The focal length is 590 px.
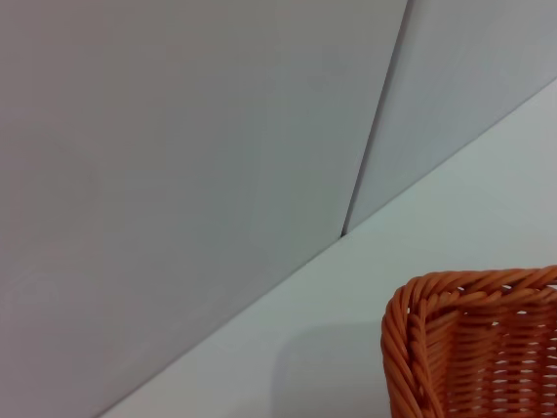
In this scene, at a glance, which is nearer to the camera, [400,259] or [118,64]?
[118,64]

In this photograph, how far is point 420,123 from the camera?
34.6 cm

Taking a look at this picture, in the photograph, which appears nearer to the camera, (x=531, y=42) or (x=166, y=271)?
(x=166, y=271)

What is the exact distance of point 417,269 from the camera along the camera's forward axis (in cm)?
36.9

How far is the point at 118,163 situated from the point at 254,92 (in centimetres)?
5.5

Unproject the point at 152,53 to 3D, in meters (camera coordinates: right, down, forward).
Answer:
(-0.035, -0.044, 0.169)

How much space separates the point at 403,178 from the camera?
1.268 ft

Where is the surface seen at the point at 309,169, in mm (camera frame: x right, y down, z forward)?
(15, -19, 281)

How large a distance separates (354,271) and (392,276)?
0.024 m

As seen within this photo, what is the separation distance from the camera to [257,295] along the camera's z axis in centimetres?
33.5

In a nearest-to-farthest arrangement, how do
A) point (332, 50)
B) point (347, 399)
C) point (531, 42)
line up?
point (332, 50)
point (347, 399)
point (531, 42)

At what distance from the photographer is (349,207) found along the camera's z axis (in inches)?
13.85

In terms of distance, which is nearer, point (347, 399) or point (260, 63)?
point (260, 63)

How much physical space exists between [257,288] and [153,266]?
9.9 cm

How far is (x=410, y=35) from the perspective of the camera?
10.55 inches

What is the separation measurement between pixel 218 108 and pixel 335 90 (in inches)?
2.64

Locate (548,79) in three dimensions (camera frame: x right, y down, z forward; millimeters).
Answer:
(220, -105, 489)

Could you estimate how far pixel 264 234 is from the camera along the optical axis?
0.960ft

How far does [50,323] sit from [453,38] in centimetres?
22.9

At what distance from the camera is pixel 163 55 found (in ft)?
0.565

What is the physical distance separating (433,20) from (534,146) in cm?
22.6

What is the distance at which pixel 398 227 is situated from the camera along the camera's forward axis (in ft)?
1.279

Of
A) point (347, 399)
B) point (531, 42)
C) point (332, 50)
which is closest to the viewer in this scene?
point (332, 50)
